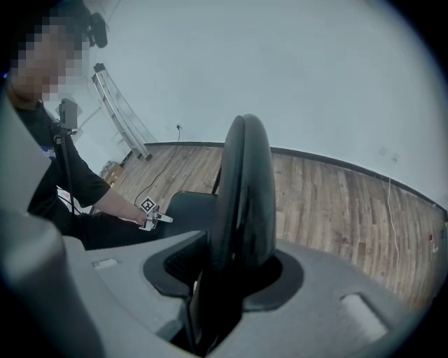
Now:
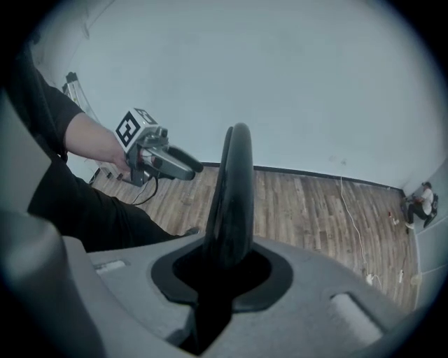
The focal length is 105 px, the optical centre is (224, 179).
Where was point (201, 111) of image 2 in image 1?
[229, 82]
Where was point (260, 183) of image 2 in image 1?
[297, 172]
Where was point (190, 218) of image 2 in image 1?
hidden
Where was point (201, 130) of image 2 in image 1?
[230, 104]
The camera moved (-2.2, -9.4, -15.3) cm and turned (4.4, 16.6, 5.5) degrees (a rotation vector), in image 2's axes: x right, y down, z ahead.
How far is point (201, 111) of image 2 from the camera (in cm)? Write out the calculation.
In image 1: (229, 82)
Lens distortion: too large to triangulate
Depth ≈ 83.8 cm
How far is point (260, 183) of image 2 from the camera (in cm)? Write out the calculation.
In image 1: (297, 172)
Lens distortion: too large to triangulate
Depth ≈ 121.1 cm
